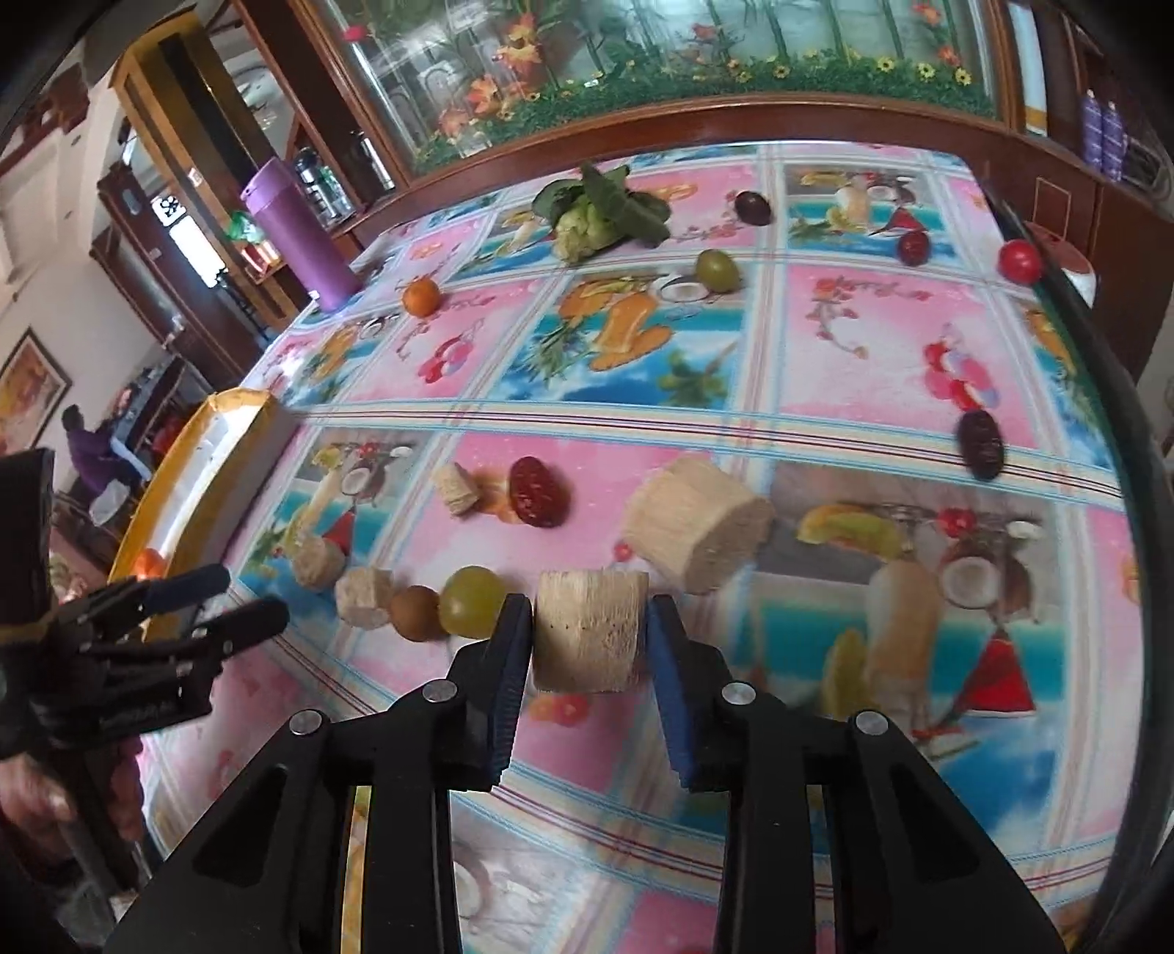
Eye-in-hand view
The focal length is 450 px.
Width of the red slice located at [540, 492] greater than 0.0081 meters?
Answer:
Yes
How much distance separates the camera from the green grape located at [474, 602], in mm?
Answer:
142 millimeters
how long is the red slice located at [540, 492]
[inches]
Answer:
1.2 inches
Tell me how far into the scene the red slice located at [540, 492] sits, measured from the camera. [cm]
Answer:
16.4 centimeters
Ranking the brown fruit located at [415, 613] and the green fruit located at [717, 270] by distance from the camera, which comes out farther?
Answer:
The green fruit
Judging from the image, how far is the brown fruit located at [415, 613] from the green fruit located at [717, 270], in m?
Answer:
0.217 meters
